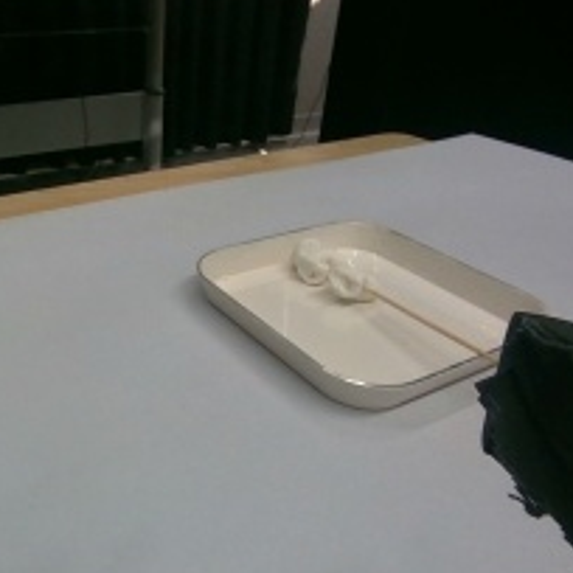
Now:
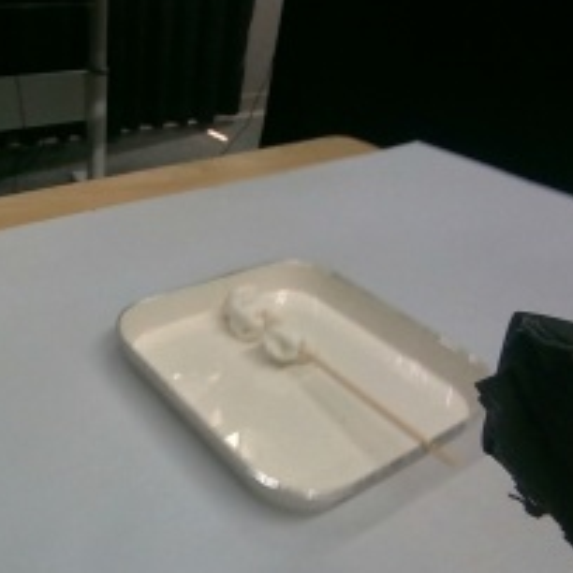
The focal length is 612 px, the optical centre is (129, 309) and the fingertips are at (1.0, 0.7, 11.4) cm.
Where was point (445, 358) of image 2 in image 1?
[498, 295]
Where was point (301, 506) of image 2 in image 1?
[370, 405]
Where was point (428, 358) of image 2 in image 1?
[483, 296]
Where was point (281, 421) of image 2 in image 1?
[349, 344]
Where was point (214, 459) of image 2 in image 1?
[290, 371]
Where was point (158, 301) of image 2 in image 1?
[233, 252]
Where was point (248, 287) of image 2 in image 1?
[314, 240]
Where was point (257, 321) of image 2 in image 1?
[322, 266]
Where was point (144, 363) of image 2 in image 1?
[225, 294]
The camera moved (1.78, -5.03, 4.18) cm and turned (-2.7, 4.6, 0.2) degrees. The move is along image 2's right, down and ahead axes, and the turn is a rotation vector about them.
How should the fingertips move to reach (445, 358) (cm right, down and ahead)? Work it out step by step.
In image 1: (498, 295)
Lens distortion: small
With the camera's turn undone = (498, 295) rotated by (2.7, -4.6, -0.2) degrees = (435, 266)
Disparity in y = 266 - 358 = -92 px
Pixels from centre = 266 - 309 = -43 px
Depth = (focal length × move down - pixels from centre × move ahead) / disparity = (612 × (-5.03) - (-43) × 4.18) / (-92) = (-3078.36 - (-179.74)) / (-92) = -2898.62 / (-92) = 31.5 cm
Right of the camera = (x - centre x) × depth / focal length = (445 - 129) × 31.5 / 612 = 16.3 cm
Down from the camera = (y - centre y) × depth / focal length = (358 - 309) × 31.5 / 612 = 2.5 cm
Offset = (right, down, depth) - fingertips = (16.3, 2.5, 31.5) - (1.0, 0.7, 11.4) = (15.3, 1.8, 20.1) cm
If I closed now, would that point be between the fingertips? no
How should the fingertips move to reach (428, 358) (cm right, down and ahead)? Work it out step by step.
In image 1: (483, 296)
Lens distortion: small
With the camera's turn undone = (483, 296) rotated by (2.7, -4.6, -0.2) degrees = (421, 267)
Disparity in y = 267 - 358 = -91 px
Pixels from centre = 267 - 309 = -42 px
Depth = (focal length × move down - pixels from centre × move ahead) / disparity = (612 × (-5.03) - (-42) × 4.18) / (-91) = (-3078.36 - (-175.56)) / (-91) = -2902.8 / (-91) = 31.9 cm
Right of the camera = (x - centre x) × depth / focal length = (428 - 129) × 31.9 / 612 = 15.6 cm
Down from the camera = (y - centre y) × depth / focal length = (358 - 309) × 31.9 / 612 = 2.6 cm
Offset = (right, down, depth) - fingertips = (15.6, 2.6, 31.9) - (1.0, 0.7, 11.4) = (14.6, 1.9, 20.5) cm
If I closed now, would that point be between the fingertips? no
